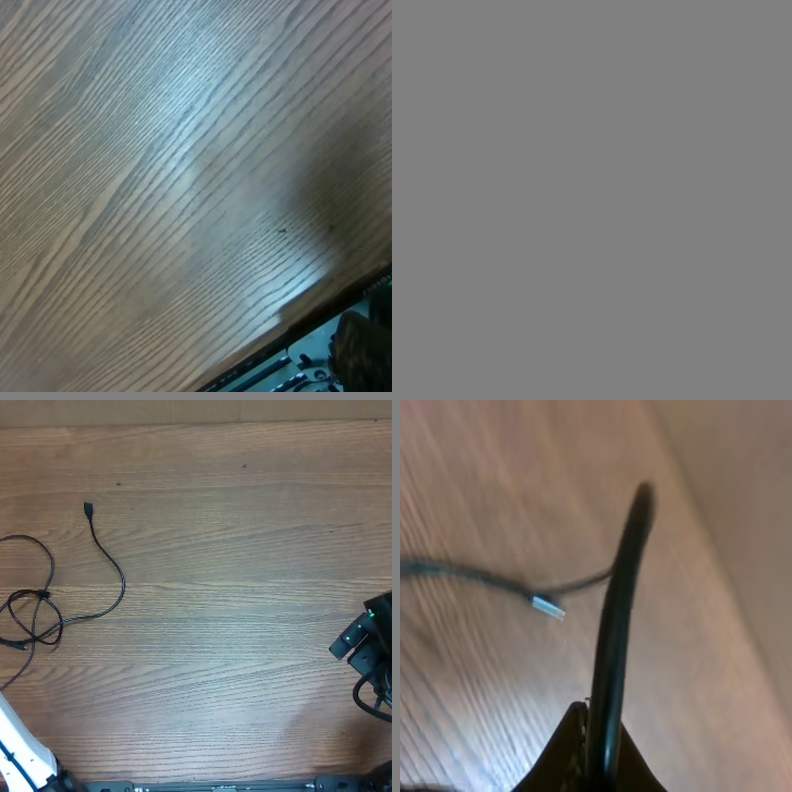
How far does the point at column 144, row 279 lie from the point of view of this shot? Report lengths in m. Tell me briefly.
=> Approximately 0.338 metres.
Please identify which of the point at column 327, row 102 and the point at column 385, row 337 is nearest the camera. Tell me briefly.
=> The point at column 385, row 337, it seems.
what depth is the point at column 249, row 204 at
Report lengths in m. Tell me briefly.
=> Somewhere near 0.312 metres.
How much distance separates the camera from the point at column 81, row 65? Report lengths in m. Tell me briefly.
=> I'd estimate 0.301 metres.
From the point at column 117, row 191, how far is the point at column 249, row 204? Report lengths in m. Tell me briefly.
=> Estimated: 0.116 metres.
